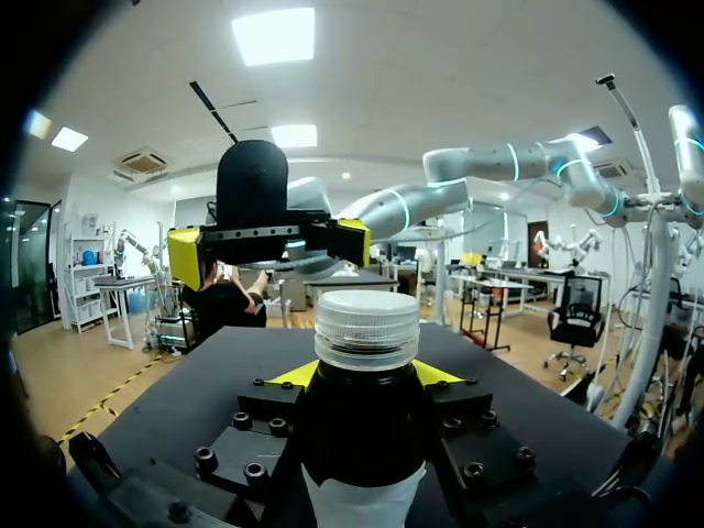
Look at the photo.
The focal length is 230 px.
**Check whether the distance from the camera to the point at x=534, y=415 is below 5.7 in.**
no

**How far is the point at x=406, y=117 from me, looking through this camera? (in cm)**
222.6 cm

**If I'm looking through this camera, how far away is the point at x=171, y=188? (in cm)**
339.9 cm

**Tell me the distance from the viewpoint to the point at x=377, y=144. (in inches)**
118.0 in

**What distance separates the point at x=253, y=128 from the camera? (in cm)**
226.1 cm

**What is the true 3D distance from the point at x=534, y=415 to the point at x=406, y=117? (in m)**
2.843 m

